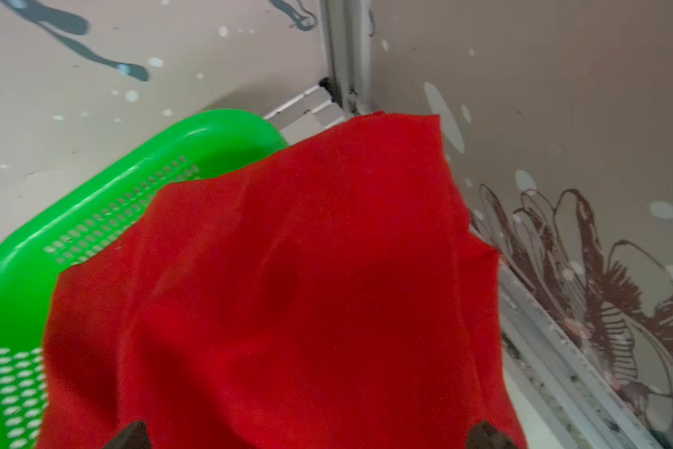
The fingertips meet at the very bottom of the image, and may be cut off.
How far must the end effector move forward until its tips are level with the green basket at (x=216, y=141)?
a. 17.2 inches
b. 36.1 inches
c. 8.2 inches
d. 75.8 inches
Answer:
c
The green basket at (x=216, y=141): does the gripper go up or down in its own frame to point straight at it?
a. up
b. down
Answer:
a
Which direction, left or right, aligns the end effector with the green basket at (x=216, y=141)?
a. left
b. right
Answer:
a
